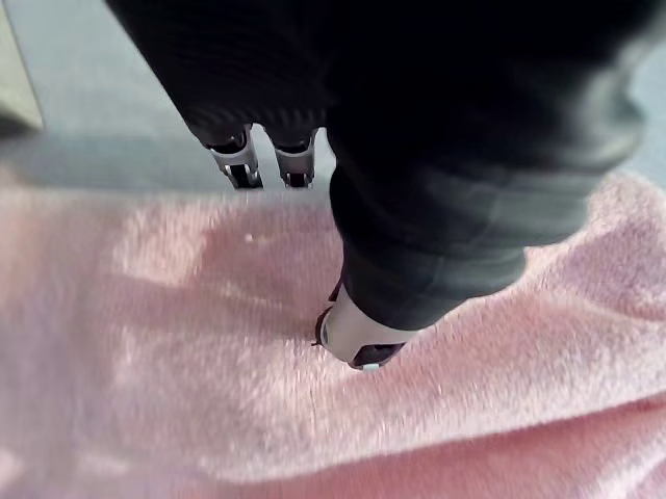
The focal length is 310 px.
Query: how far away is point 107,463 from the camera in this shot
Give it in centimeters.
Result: Around 13.5 cm.
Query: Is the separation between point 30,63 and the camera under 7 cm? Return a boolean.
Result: false
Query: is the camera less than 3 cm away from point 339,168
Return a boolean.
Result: false
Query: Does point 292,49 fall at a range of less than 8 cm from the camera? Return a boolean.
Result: true
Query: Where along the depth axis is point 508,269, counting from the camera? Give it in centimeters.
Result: Its depth is about 7.2 cm.
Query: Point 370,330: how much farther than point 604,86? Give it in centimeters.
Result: Something like 3.9 cm.
